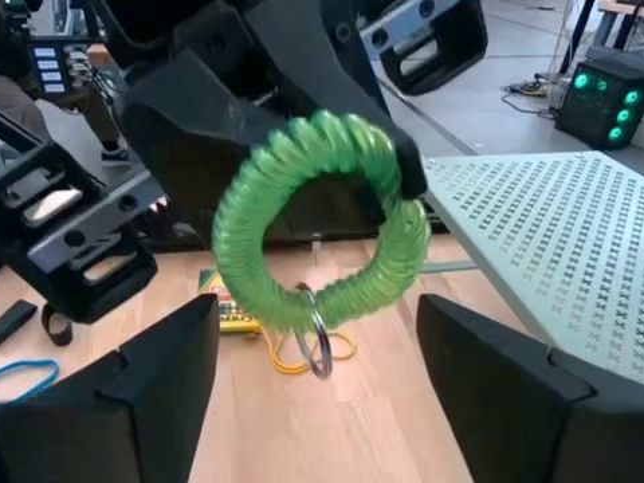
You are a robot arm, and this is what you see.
[request] What's the distance from the claw tips to the green coil?
[reply] About 4.5 centimeters.
